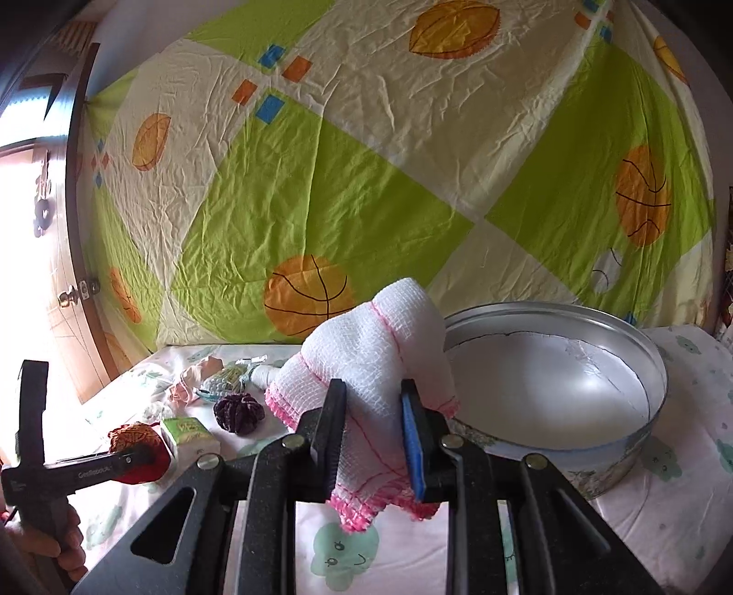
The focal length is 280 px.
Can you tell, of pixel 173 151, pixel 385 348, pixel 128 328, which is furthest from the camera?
pixel 128 328

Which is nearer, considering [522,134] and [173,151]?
[522,134]

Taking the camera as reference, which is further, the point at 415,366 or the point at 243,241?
the point at 243,241

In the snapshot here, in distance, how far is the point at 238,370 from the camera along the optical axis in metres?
0.371

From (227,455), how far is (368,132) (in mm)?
403

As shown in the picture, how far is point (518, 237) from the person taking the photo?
0.335m

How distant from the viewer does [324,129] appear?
305 millimetres

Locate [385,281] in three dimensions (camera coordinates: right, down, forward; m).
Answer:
(0.023, -0.046, 0.384)

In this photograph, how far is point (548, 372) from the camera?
0.281m

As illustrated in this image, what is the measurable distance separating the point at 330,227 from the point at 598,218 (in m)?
0.387

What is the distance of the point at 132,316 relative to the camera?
56.5cm

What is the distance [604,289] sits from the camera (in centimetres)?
31.8

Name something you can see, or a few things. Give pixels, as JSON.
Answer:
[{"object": "bedsheet", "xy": [664, 517]}, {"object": "round metal tin", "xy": [642, 430]}]

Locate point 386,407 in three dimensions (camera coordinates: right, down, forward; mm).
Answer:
(7, 39, 115)

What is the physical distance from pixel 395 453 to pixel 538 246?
35.2cm

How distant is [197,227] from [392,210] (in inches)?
12.77

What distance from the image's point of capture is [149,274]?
464 millimetres

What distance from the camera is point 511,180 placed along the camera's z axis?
0.958ft
